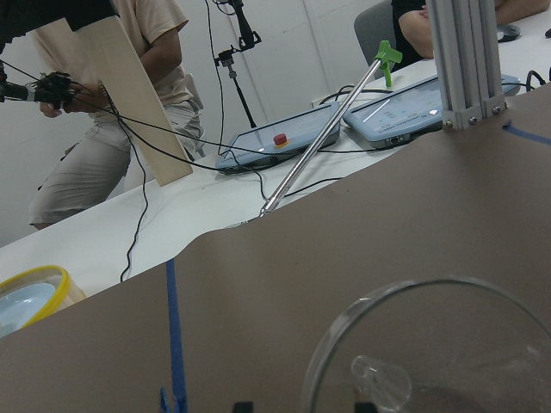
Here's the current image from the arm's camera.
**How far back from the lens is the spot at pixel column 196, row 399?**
27.5 centimeters.

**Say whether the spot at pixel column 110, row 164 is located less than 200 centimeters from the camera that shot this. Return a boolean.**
True

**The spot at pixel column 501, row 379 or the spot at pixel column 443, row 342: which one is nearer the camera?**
The spot at pixel column 501, row 379.

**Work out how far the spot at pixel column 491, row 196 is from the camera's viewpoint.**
35.0 centimeters.

